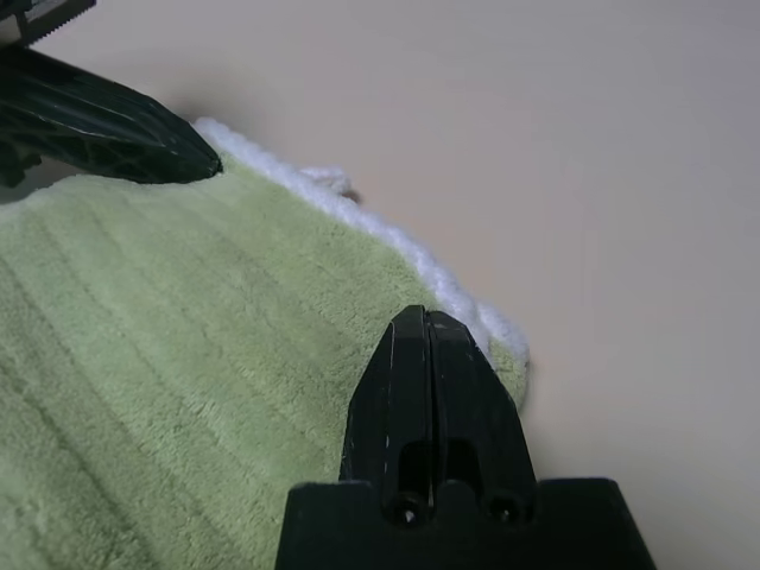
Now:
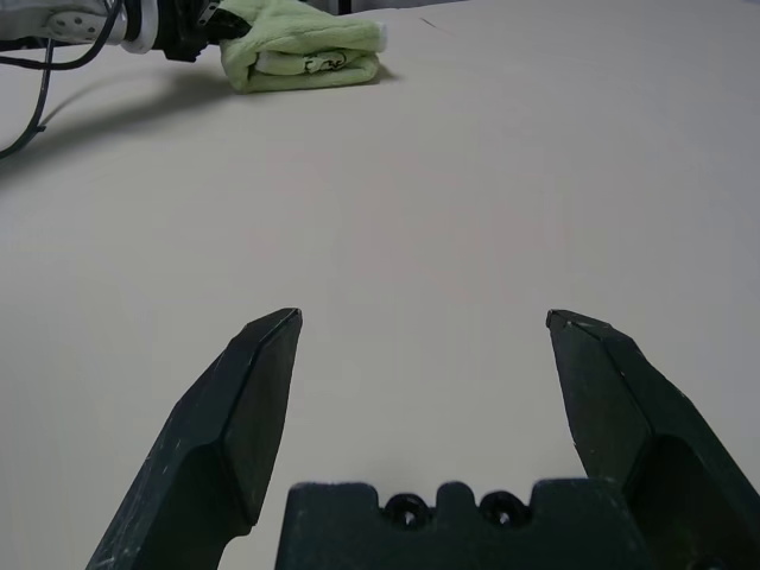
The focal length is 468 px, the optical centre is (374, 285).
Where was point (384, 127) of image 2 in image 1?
[241, 87]
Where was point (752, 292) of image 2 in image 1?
out of view
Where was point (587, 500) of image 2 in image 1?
on the gripper
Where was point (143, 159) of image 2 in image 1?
out of view
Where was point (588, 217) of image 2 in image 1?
[601, 184]
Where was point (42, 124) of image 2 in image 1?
out of view
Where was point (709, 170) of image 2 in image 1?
[711, 62]
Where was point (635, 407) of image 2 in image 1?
on the gripper
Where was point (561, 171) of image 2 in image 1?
[528, 108]
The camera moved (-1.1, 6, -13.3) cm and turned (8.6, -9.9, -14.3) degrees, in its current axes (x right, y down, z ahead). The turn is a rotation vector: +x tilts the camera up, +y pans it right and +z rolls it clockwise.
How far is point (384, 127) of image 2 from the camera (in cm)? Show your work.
In image 1: (241, 87)
Lens distortion: small
Corrected for the turn = (241, 87) rotated by (-8.6, 9.9, 14.3) degrees = (369, 154)
Disparity in y = 154 − 127 = 27 px
Pixels from centre = 154 − 285 = -131 px
Depth = (focal length × move down − pixels from centre × move ahead) ÷ disparity = (468 × 6 − (-131) × (-13.3)) ÷ 27 = (2808 − 1742.3) ÷ 27 = 1065.7 ÷ 27 = 39.5 cm
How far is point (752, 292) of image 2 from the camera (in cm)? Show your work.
In image 1: out of view, so can't triangulate
Depth ≈ 26.2 cm
